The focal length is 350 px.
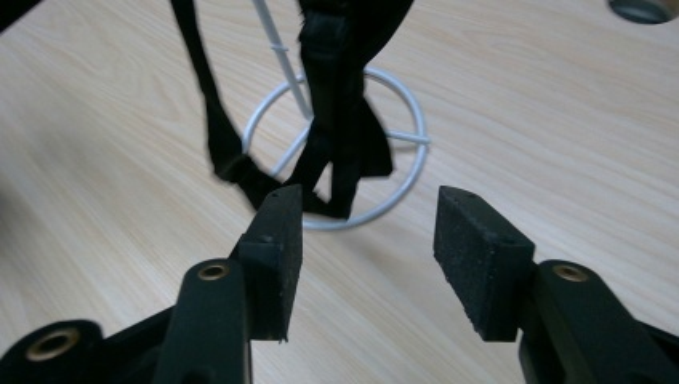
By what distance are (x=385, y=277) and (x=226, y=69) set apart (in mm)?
229

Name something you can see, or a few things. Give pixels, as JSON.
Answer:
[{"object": "bow tie", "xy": [340, 120]}]

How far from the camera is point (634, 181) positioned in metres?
0.20

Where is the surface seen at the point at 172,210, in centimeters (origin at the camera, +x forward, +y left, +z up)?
(26.0, 12.5, -1.4)

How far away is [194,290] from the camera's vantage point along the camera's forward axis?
6.2 cm

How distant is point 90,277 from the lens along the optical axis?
0.25 metres

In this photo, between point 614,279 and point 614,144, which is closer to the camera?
point 614,279

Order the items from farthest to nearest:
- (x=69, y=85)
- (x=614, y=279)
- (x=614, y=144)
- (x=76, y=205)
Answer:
(x=69, y=85), (x=76, y=205), (x=614, y=144), (x=614, y=279)

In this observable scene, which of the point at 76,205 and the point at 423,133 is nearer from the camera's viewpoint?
the point at 423,133

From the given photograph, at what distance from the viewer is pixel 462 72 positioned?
26.0cm

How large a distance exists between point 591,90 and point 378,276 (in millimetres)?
192

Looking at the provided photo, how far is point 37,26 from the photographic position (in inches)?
15.74

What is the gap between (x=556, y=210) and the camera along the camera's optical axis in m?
0.21

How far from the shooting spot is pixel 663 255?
0.614ft

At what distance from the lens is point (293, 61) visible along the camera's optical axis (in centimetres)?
30.0

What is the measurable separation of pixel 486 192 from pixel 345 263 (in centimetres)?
10.0

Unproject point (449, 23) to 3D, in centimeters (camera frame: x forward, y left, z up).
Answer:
(28.3, -9.0, 13.8)

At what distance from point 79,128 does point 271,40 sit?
0.814ft
